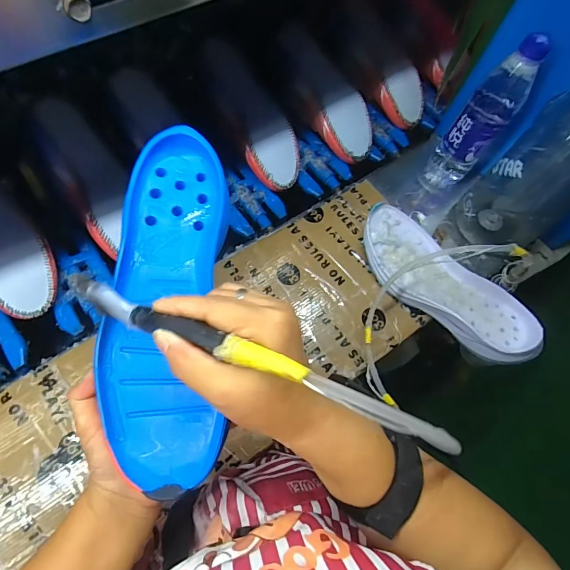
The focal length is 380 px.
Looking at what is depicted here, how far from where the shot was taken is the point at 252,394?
0.21 m

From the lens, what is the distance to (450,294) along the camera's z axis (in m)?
0.54

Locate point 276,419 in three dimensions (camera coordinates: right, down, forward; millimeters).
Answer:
(-5, 76, 216)

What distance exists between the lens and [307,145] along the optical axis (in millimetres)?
686

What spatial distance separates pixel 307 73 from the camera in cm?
64.9

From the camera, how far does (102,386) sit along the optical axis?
0.28 m

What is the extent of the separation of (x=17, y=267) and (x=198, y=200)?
0.33 meters

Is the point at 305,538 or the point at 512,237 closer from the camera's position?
the point at 305,538

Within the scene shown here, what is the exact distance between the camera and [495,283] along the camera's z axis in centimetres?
53.3

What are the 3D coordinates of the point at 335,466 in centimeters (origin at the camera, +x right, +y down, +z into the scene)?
(3.1, 11.0, 23.0)

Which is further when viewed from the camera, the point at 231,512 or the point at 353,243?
the point at 353,243

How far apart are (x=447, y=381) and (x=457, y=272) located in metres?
0.91

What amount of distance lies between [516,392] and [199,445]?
174.5cm

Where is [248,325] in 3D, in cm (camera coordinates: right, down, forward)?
(-2.0, 2.2, 20.8)

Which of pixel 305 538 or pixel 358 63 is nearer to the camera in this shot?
pixel 305 538

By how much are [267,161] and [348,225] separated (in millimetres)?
170

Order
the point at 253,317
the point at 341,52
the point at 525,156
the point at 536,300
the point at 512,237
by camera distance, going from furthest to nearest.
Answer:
the point at 536,300, the point at 341,52, the point at 512,237, the point at 525,156, the point at 253,317

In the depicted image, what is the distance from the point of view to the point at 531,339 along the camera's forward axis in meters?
0.49

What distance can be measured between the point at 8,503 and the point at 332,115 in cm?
69.1

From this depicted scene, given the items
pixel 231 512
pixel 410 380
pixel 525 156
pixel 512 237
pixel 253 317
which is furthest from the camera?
pixel 410 380

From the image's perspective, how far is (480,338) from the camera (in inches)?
19.62

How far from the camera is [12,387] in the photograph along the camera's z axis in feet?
1.47

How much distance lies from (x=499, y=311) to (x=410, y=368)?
0.93 metres
